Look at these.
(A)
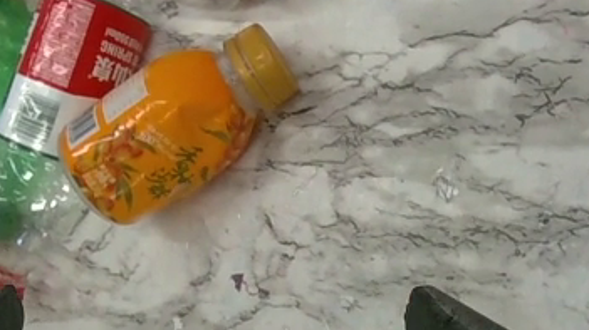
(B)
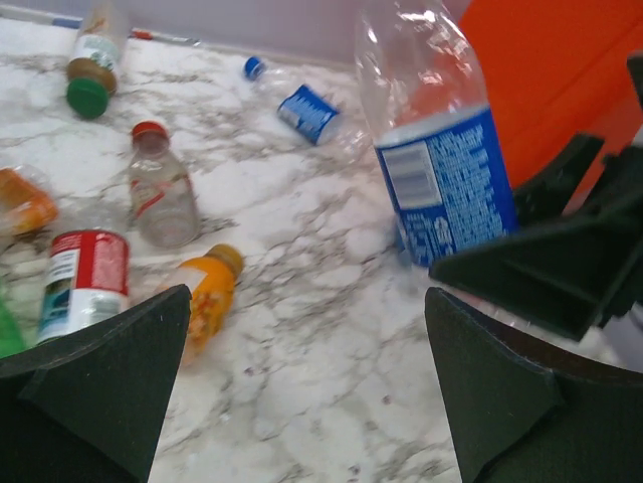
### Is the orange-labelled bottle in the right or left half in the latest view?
left

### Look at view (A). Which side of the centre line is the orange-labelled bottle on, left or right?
left

